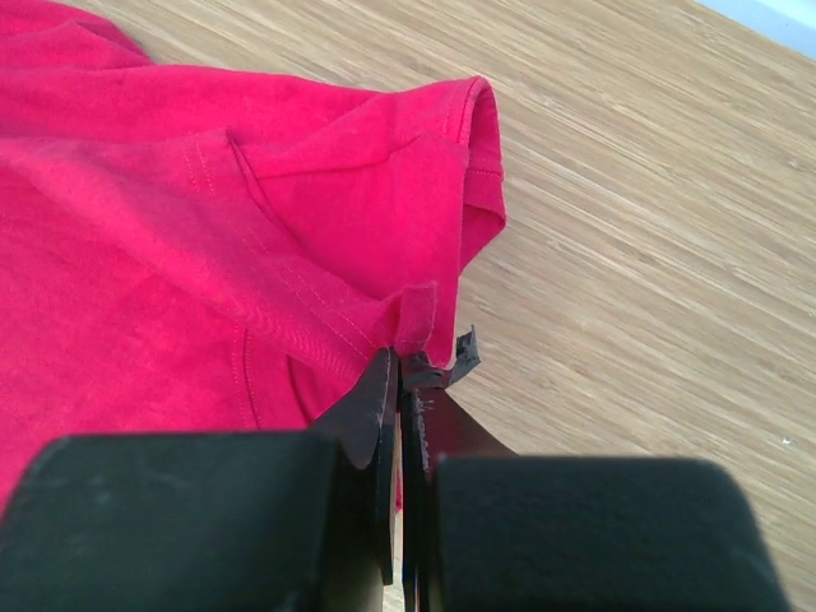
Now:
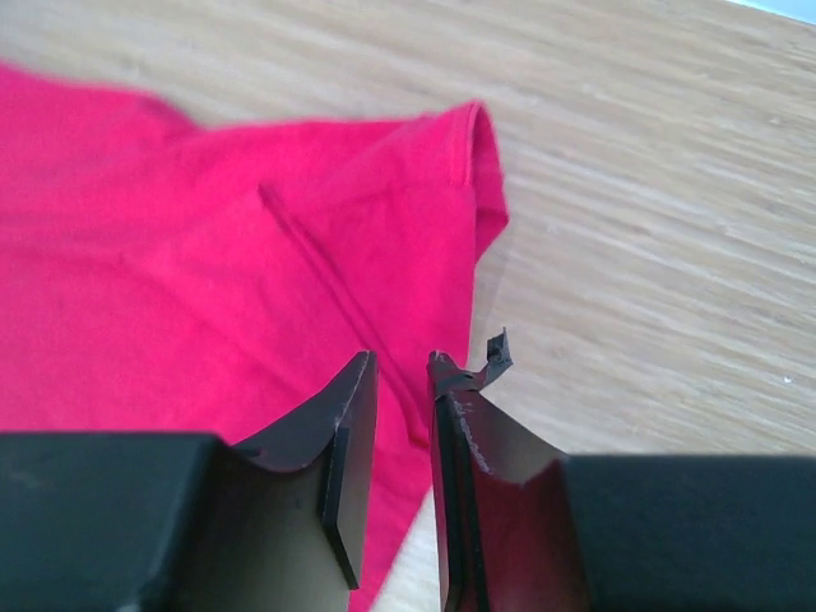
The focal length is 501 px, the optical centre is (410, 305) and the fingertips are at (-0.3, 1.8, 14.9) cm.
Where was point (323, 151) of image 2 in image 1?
[302, 112]
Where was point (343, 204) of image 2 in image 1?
[317, 169]
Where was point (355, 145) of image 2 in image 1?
[341, 111]
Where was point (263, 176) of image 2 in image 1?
[225, 127]
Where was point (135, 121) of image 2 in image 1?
[75, 40]
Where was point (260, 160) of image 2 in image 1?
[224, 108]
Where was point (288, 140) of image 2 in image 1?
[261, 92]
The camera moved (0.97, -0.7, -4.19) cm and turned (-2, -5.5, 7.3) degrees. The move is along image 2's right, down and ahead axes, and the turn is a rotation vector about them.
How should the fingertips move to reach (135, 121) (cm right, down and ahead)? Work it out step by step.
Match in image 1: (75, 40)
Lens distortion: small
Corrected for the turn = (75, 40) rotated by (2, 5.5, -7.3) degrees = (106, 74)
Parallax in y = 74 - 121 = -47 px
Pixels from centre = 74 - 305 = -231 px
Depth = (focal length * move down - pixels from centre * move ahead) / parallax = (501 * (-0.7) - (-231) * (-4.19)) / (-47) = (-350.7 - 967.89) / (-47) = -1318.59 / (-47) = 28.1 cm
Right of the camera ≈ -15.6 cm
Down from the camera ≈ -10.4 cm
From the fingertips = (right, down, depth) - fingertips = (-15.6, -10.4, 28.1) - (-0.3, 1.8, 14.9) = (-15.3, -12.2, 13.2) cm
Between the fingers? no
